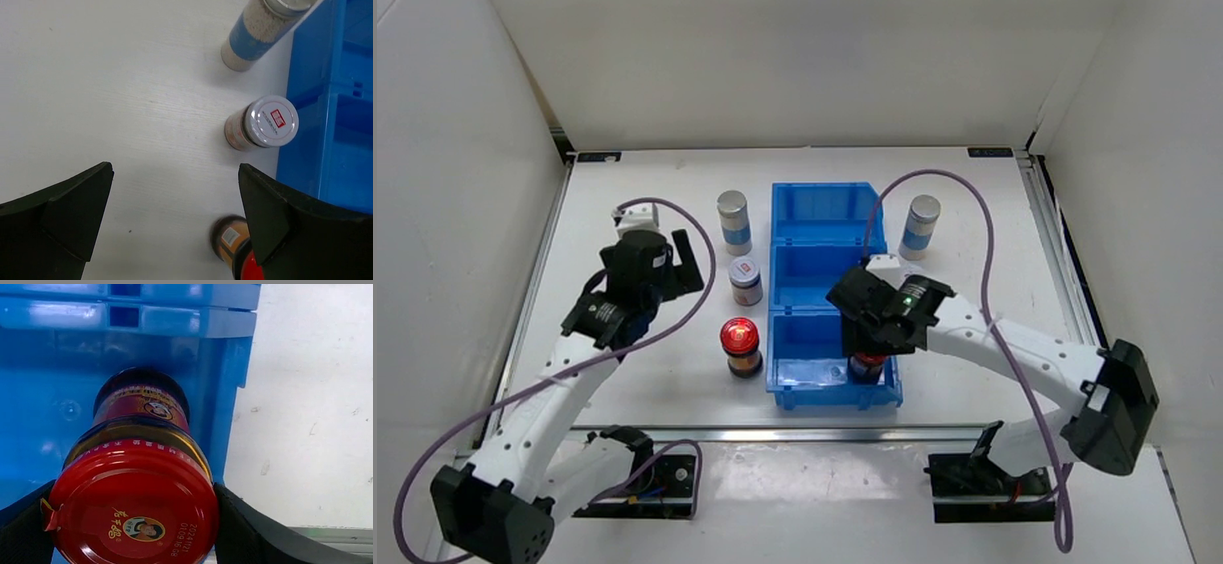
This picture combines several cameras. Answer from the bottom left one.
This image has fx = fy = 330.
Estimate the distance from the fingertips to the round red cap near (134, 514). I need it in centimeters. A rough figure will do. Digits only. 3
